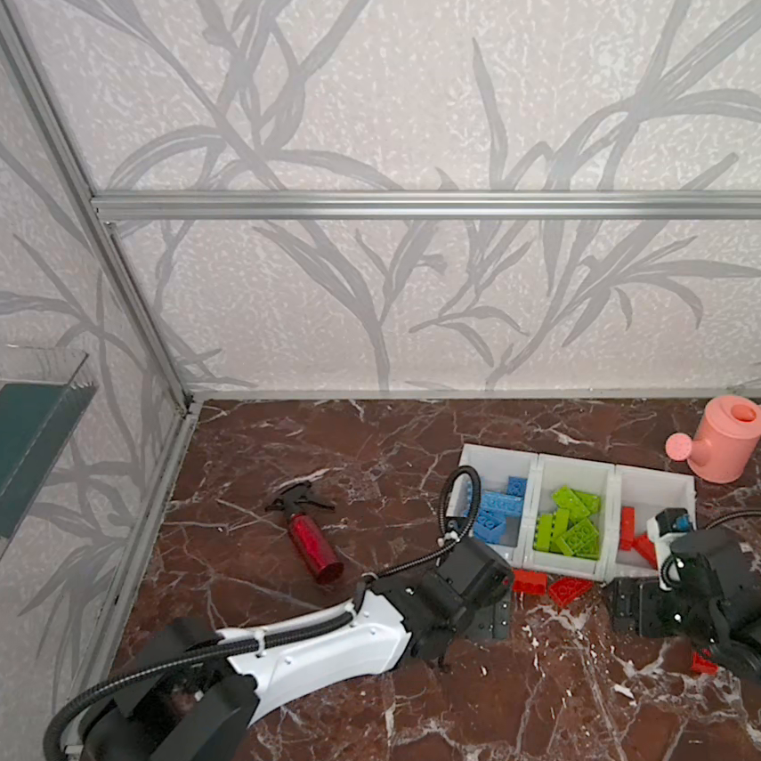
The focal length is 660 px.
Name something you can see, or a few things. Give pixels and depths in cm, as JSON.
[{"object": "green lego", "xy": [583, 539], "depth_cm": 98.2}, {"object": "green lego near bottle", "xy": [545, 523], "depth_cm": 101.3}, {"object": "green lego", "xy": [566, 497], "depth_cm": 105.8}, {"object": "red lego", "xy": [627, 526], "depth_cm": 101.2}, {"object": "red lego by bin", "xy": [563, 592], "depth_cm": 95.3}, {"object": "green lego", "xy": [562, 543], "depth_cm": 96.8}]
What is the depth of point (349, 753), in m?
0.83
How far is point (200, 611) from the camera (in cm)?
95.4
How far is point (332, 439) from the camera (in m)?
1.17
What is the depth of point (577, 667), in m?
0.90
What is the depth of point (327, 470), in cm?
112.8
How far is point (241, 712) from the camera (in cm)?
43.7
